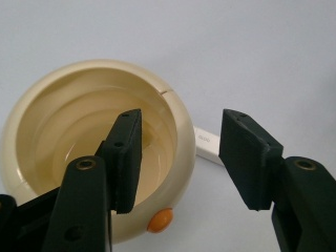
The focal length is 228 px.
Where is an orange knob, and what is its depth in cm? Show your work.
Location: (161, 219)
Endpoints: (150, 231), (171, 210)
Size in pixels = √((171 - 150)² + (231 - 210)²) = 30 px
Real size ≈ 1.4 cm
Distance = focal length × real size / size in pixels = 228 × 1.4 / 30 = 10.6 cm
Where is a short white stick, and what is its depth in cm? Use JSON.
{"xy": [206, 147], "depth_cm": 20.1}
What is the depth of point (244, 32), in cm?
28.4
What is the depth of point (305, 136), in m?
0.244
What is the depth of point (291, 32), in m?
0.296
